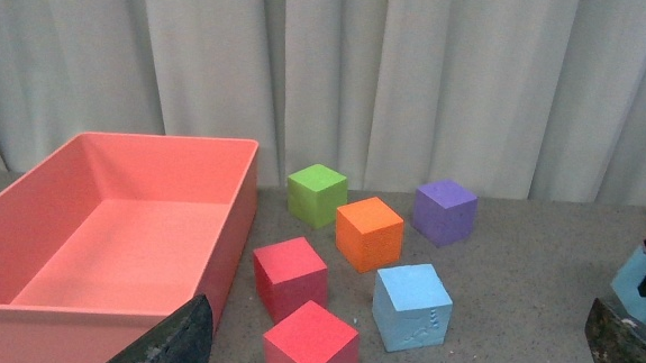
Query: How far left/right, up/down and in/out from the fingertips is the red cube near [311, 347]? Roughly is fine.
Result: left 46 mm; down 206 mm; forward 197 mm
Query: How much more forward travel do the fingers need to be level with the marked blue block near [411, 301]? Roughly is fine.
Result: 257 mm
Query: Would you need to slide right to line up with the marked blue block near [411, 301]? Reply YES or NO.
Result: YES
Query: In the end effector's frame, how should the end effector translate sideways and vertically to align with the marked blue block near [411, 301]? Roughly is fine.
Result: right 45 mm; down 206 mm
